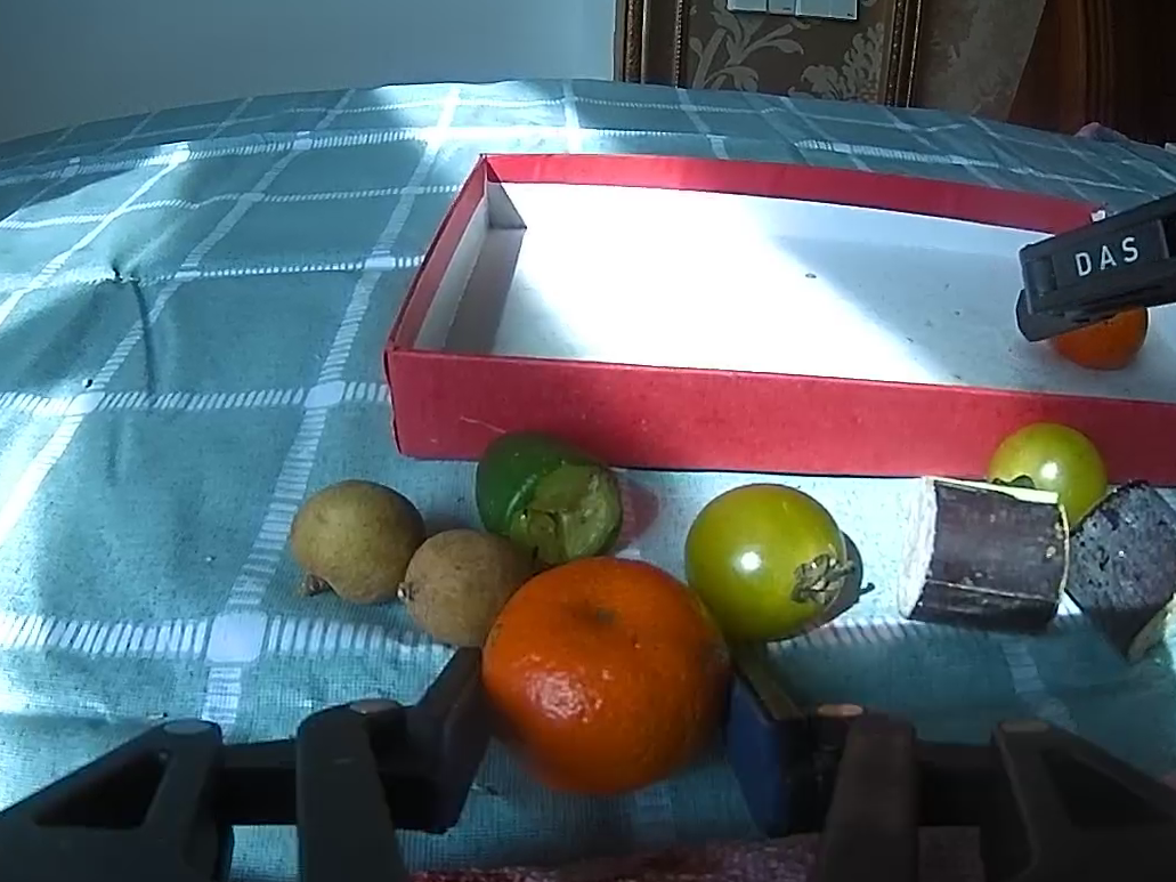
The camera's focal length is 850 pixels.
Question: Hey, quick question: would the round orange seen at (605, 661) be too wide for the gripper if the fingers open to 7 cm? Yes or no?
Answer: no

Question: does moving the red box seen at (648, 310) to the round orange seen at (605, 661) mean bringing it closer to the camera or farther from the camera?
Answer: closer

Question: The red box seen at (648, 310) is the goal: which vertical direction on screen gets the round orange seen at (605, 661) there?
Answer: up

